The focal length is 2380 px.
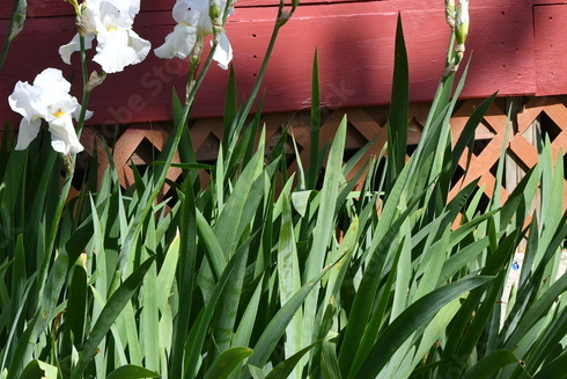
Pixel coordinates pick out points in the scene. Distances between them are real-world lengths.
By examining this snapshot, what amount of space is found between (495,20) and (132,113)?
1.19 m

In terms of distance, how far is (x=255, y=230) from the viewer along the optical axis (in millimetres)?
4858

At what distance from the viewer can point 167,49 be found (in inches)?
179

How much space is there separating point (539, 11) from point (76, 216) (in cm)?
230

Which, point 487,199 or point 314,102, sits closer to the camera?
point 314,102

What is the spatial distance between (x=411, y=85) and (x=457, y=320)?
200cm

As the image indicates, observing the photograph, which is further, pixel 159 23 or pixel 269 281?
pixel 159 23

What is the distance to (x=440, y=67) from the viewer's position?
689 cm

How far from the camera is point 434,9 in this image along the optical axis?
6.84 metres

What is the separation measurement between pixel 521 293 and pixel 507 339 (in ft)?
0.34

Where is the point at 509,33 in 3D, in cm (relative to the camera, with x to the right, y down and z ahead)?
(66, -45, 690)

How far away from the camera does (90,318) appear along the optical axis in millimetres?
4668

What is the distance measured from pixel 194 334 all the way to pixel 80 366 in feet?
0.74

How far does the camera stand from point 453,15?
191 inches

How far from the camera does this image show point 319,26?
21.8 feet

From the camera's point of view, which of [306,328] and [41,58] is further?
[41,58]

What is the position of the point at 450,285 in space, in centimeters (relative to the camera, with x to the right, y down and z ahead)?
(31, 18, 435)

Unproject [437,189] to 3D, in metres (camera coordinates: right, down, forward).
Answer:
(0.34, 0.00, 5.26)

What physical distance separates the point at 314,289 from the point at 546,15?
8.63 feet

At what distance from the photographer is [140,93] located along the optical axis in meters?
6.34

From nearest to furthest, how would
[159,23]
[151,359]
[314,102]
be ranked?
1. [151,359]
2. [314,102]
3. [159,23]

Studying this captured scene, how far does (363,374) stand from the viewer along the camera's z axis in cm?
454

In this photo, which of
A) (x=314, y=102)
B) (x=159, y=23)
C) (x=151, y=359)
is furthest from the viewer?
(x=159, y=23)
